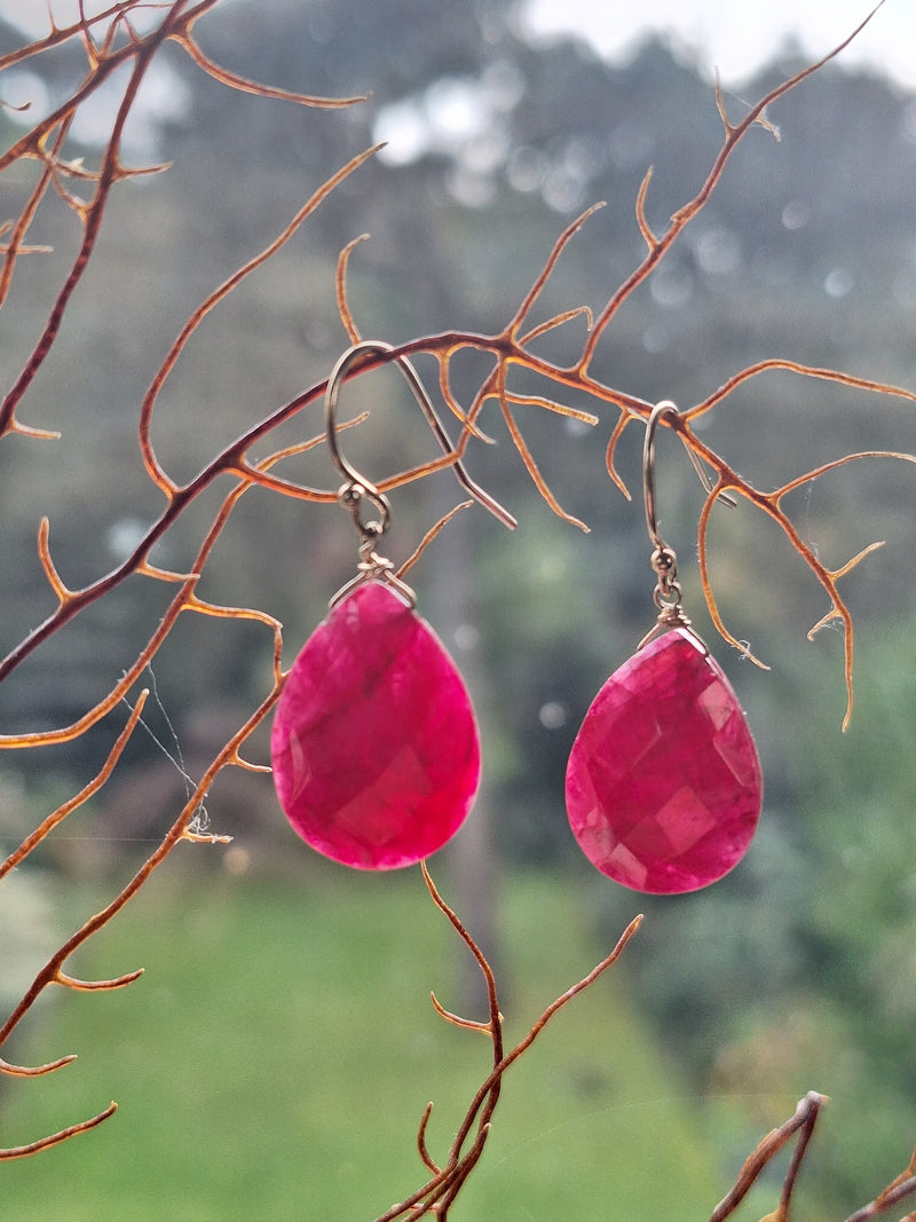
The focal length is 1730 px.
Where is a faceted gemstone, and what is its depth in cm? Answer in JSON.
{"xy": [373, 736], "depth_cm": 11.4}
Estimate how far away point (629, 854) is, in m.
0.122
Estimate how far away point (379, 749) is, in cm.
11.4
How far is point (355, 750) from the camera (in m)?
0.114
